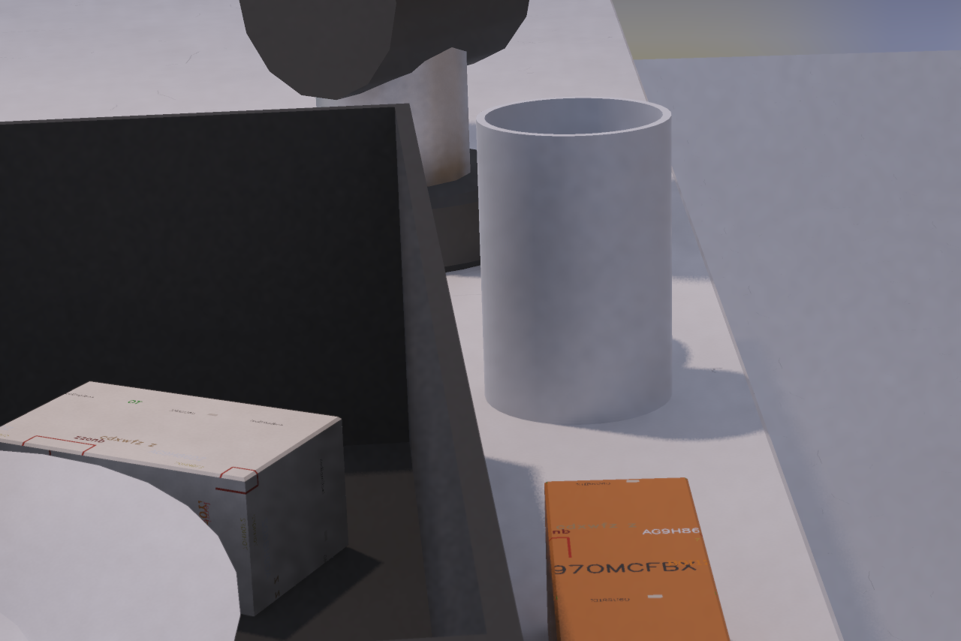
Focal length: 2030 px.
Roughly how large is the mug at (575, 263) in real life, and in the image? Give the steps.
Real span ≈ 12.4 cm
Edges: (573, 97), (578, 424)
Span in pixels = √((578 − 573)² + (424 − 97)²) = 327 px
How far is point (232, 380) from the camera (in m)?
0.687
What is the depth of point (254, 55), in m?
1.472
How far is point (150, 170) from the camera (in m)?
0.664
